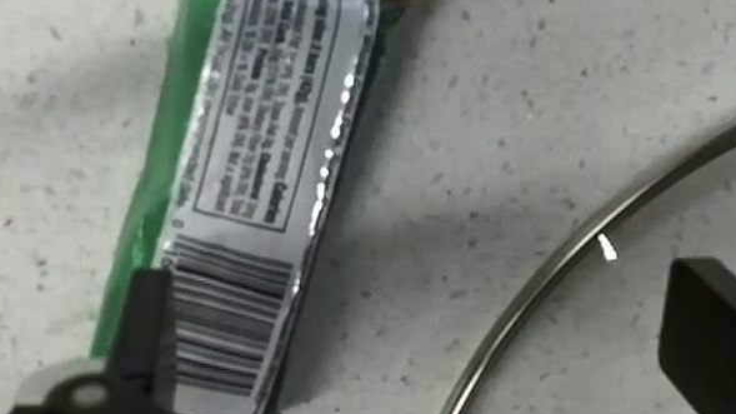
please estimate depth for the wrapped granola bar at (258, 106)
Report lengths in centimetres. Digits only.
17.6
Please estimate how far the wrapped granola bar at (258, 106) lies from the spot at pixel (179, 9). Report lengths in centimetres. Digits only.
3.0
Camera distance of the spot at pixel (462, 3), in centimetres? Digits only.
21.0
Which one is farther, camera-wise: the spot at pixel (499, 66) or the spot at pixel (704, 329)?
spot at pixel (499, 66)
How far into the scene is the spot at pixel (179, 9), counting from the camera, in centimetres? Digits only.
18.6
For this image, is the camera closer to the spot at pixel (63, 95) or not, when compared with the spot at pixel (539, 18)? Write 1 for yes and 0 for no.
1
